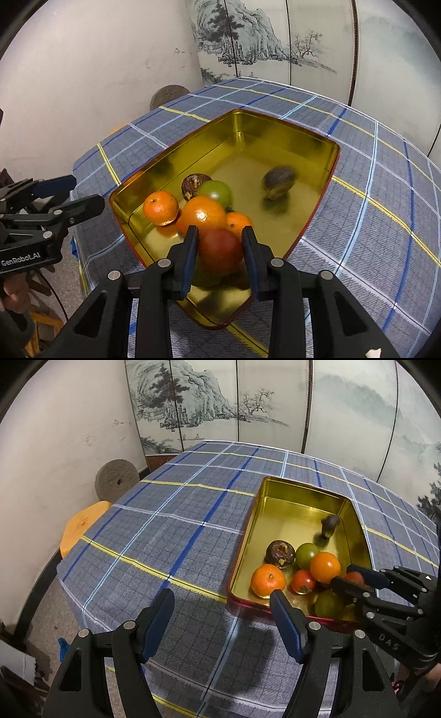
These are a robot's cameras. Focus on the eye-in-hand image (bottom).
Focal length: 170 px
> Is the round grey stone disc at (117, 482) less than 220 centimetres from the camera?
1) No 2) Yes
2)
